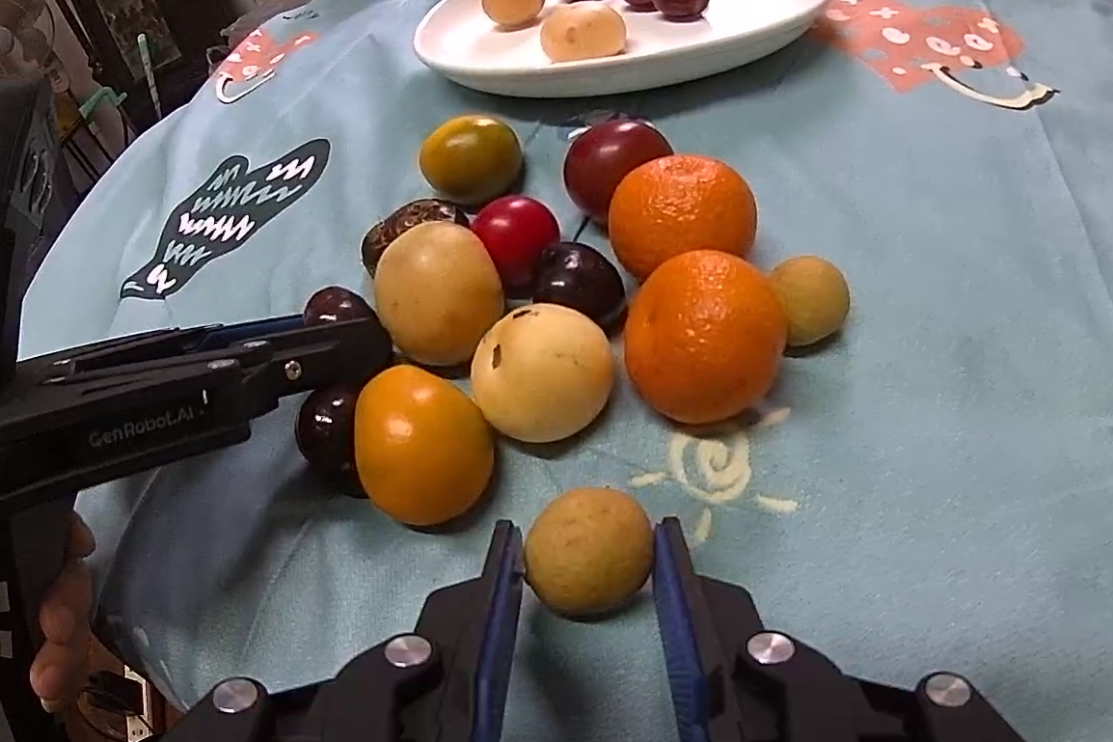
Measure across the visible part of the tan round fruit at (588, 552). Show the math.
Real span ~ 2.6 cm
Endpoints: (588, 488), (588, 617)
Span in the image = 617 - 488 = 129 px
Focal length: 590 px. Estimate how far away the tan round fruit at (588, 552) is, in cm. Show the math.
Depth = focal length * real span / span in the image = 590 * 2.6 / 129 = 11.9 cm
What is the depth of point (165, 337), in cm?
17.0
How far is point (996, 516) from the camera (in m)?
0.124
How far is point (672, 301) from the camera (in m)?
0.143
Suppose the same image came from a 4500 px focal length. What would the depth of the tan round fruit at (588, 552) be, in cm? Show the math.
Depth = focal length * real span / span in the image = 4500 * 2.6 / 129 = 90.7 cm
